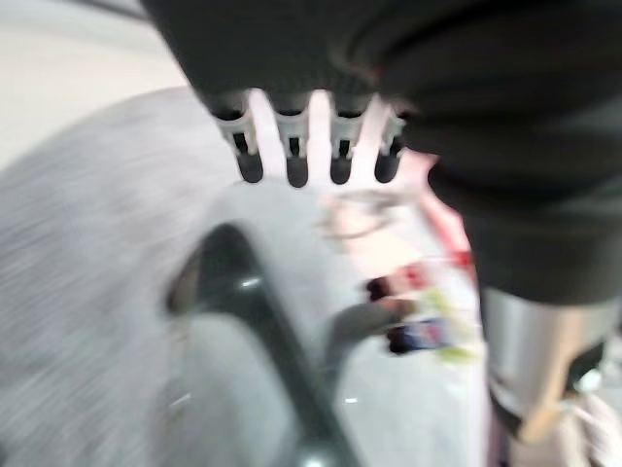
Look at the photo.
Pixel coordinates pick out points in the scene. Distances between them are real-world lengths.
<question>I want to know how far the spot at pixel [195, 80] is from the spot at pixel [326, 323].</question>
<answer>~49 centimeters</answer>
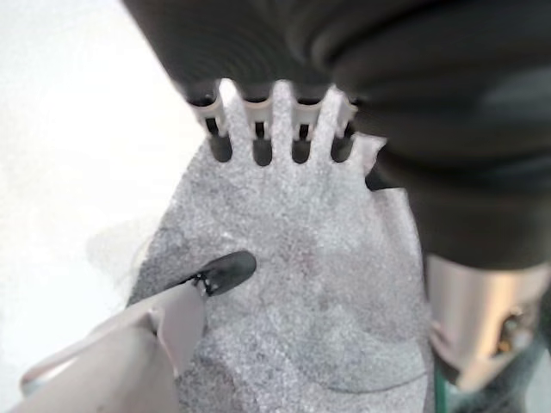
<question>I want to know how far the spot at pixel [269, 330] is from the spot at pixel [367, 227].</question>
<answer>~34 centimeters</answer>
